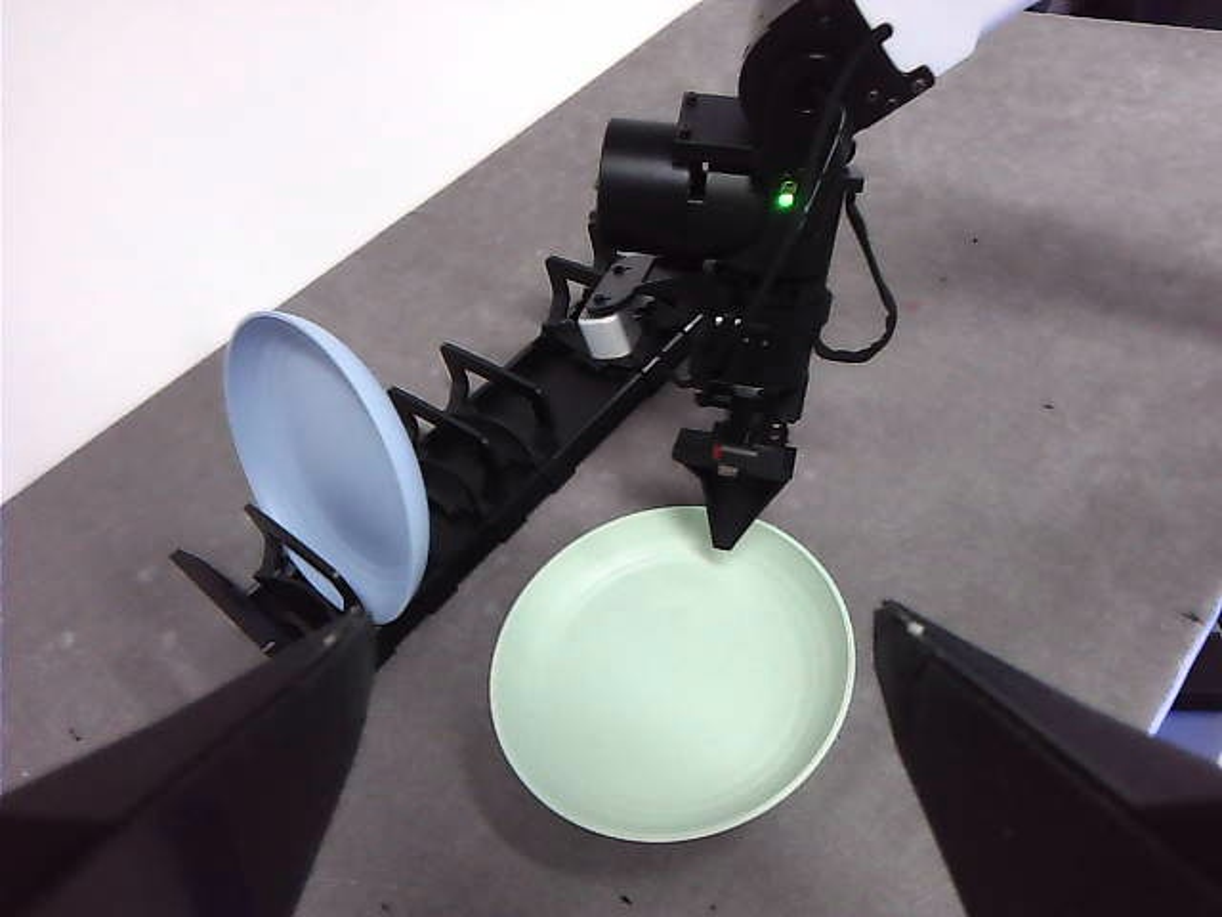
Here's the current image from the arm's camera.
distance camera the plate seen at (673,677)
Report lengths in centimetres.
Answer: 49.1cm
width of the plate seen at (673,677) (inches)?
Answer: 7.9in
